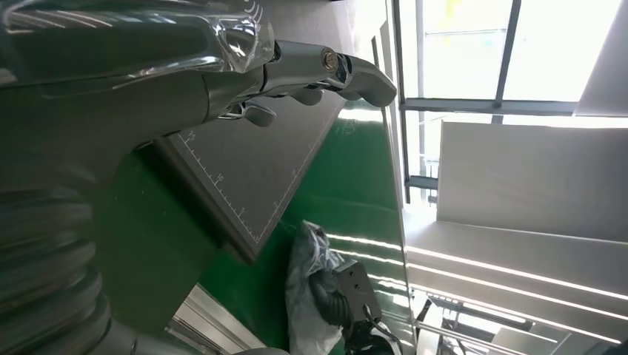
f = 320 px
**Question:** Depth estimate for the spot at pixel (516, 251), please. Report lengths in centimeters. Answer in JSON.
**Answer:** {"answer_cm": 416}

**Question:** Are the camera and the spot at pixel (473, 242) separated by more than 200cm? Answer in JSON.
**Answer:** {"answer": true}

**Question:** Quick check: how far is the spot at pixel (480, 256) from the spot at pixel (473, 242) (centimeters)? Answer in JSON.
**Answer:** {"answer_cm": 20}

**Question:** Can you tell how far the spot at pixel (166, 143) is from the camera (centimeters)? Answer in JSON.
**Answer:** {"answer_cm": 26}

